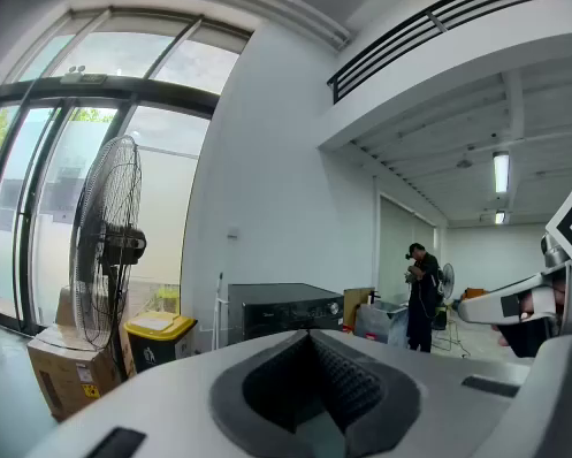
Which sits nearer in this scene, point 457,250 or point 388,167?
point 388,167

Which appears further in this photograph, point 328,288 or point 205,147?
point 328,288

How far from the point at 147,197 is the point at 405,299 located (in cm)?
440.4

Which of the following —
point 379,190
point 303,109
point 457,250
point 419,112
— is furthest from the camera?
point 457,250

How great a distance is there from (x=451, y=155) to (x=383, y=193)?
3.919 feet

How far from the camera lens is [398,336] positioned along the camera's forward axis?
156.2cm

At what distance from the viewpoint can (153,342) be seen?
785mm

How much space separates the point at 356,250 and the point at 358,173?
1.080 m

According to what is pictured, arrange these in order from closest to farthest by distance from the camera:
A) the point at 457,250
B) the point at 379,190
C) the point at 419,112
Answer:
the point at 419,112, the point at 379,190, the point at 457,250

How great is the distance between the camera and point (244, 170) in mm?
1515

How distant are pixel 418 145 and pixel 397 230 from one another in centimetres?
164.4

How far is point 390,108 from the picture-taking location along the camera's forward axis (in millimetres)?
1178

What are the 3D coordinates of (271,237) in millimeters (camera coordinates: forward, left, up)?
(1570, 136, -77)

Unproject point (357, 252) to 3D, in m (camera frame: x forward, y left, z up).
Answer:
(2.098, -0.916, -0.296)

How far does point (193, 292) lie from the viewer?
1217 millimetres

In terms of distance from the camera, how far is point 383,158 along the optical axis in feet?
7.443

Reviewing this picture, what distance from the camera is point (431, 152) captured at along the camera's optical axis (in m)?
1.796

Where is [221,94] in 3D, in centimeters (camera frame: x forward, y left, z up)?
(146.0, 64.5, 130.9)

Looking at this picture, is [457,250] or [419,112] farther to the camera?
[457,250]

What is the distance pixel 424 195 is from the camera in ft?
10.093

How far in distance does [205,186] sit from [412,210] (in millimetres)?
3778

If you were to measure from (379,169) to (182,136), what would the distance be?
259.5 cm

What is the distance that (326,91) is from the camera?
7.004 ft
